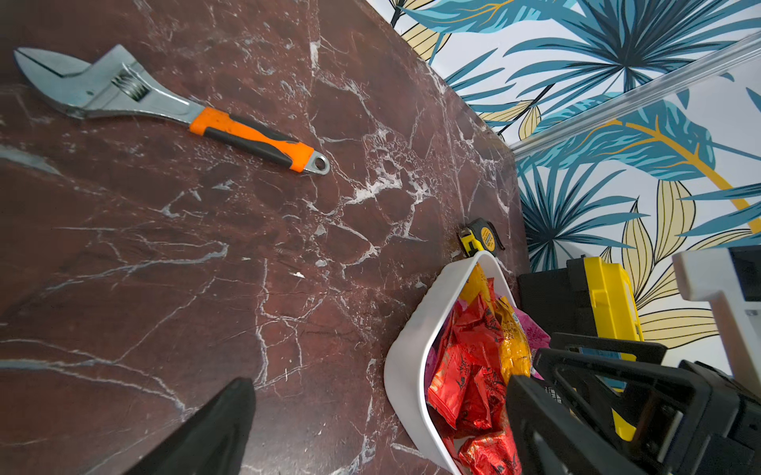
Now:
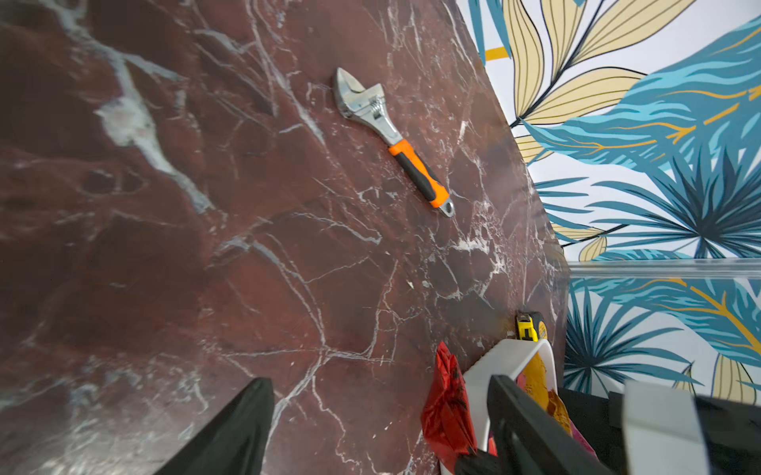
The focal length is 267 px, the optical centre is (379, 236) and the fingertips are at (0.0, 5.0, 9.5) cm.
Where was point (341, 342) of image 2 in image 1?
[213, 391]
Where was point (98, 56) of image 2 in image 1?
out of view
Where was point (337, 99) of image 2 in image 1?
[46, 99]
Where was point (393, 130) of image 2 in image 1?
[183, 102]
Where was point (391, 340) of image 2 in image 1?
[292, 346]
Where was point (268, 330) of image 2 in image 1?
[74, 447]
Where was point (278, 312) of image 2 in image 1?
[82, 419]
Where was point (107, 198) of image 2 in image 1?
out of view
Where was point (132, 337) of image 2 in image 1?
out of view
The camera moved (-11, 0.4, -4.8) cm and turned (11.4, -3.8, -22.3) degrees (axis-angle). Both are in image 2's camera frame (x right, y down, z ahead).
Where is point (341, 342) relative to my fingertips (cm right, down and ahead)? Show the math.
Match in image 1: (213, 391)
Lens distortion: small
With the camera's turn undone = (213, 391) rotated by (-11.4, 3.8, 22.3) degrees = (160, 379)
Shift in x = 160 - 341 = -181 px
Pixels from centre = 160 - 379 = -219 px
Depth = (focal length * move right - pixels from centre * move ahead) / shift = (267 * (-11) - (-219) * (-4.8)) / (-181) = (-2937 - 1051.2) / (-181) = -3988.2 / (-181) = 22.0 cm
Right of the camera ~ -3.1 cm
Down from the camera ~ 8.2 cm
Offset = (right, down, depth) - fingertips = (-3.1, 8.2, 22.0) - (0.0, 5.0, 9.5) = (-3.1, 3.2, 12.5) cm
Between the fingers? no
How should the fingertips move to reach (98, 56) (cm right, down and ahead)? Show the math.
Match in image 1: out of view, so can't triangulate
Depth by eye ~ 13.7 cm
Right of the camera ~ -14.5 cm
Down from the camera ~ -8.7 cm
Offset = (right, down, depth) - fingertips = (-14.5, -8.7, 13.7) - (0.0, 5.0, 9.5) = (-14.5, -13.7, 4.2) cm
Between the fingers? no
